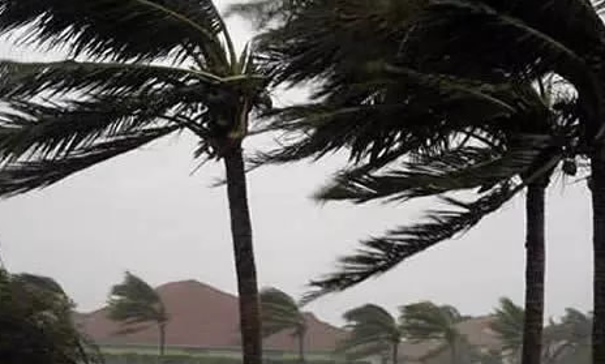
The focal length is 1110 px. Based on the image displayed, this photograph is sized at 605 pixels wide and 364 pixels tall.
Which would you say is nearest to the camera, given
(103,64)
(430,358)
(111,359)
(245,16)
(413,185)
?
(413,185)

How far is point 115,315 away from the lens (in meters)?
21.7

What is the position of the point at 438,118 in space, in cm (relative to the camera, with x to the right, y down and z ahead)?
(118, -56, 971)

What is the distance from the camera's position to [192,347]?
24.0 m

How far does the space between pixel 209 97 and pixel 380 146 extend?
2.45m

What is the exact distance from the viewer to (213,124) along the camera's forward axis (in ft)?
40.3

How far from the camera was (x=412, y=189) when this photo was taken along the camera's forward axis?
9.13 metres

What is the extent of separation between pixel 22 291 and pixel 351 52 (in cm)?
656

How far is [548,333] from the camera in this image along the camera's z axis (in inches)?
814

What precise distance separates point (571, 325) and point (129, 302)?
840cm

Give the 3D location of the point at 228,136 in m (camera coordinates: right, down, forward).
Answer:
(-0.82, -0.51, 12.26)

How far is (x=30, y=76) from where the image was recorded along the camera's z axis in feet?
35.9

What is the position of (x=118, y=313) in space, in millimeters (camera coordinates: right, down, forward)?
(-3612, 2581, 21611)

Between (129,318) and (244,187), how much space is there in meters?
10.3

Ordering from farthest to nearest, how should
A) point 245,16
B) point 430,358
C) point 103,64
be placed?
point 430,358, point 245,16, point 103,64

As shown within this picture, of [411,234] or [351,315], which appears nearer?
[411,234]

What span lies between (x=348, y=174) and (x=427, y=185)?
1377 mm

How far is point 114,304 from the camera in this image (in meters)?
21.4

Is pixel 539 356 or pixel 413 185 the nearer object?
pixel 413 185

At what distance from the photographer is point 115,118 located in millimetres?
11507

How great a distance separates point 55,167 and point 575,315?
467 inches

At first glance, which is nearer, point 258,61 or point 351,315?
point 258,61

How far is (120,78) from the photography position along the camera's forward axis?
11468mm
